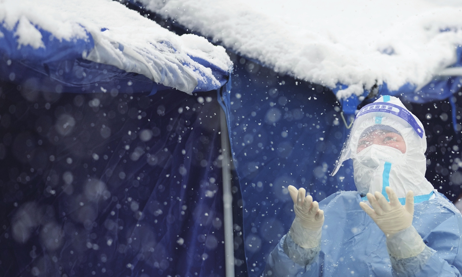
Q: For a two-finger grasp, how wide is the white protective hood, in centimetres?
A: 30 centimetres
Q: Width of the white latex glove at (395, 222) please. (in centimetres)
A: 9 centimetres
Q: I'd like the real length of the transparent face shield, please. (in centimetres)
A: 32 centimetres
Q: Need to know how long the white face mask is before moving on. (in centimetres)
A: 16 centimetres
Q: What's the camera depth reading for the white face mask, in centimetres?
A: 131 centimetres
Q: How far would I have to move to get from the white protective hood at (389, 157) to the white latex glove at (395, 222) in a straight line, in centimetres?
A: 27 centimetres
